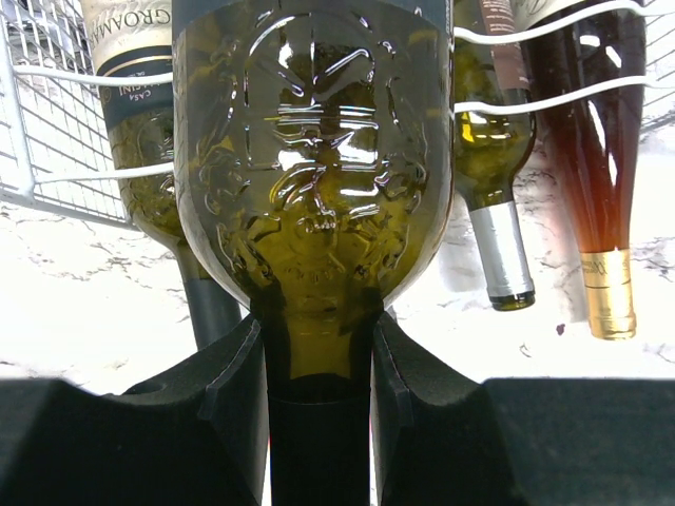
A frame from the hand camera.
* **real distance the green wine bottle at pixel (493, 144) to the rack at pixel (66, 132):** 277 mm
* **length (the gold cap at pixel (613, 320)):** 62 mm
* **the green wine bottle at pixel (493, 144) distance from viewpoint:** 247 mm
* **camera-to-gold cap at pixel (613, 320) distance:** 282 mm
